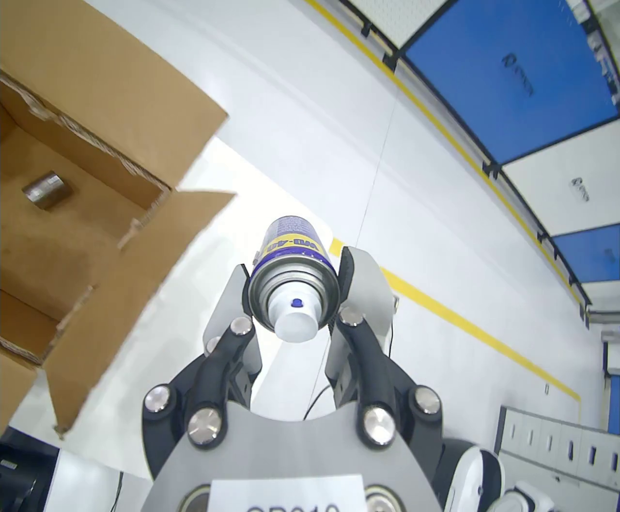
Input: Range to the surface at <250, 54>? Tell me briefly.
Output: Looks like 1.28m.
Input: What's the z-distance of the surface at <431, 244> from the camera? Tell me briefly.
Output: Approximately 1.75m.
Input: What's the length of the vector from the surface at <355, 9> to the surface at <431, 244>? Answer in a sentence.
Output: It's about 1.81m.
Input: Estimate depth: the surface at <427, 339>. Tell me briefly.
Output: Roughly 1.59m from the viewpoint.
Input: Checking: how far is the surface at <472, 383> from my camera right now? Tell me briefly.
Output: 1.75m, roughly.
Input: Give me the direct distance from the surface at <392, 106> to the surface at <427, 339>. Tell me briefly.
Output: ~1.76m
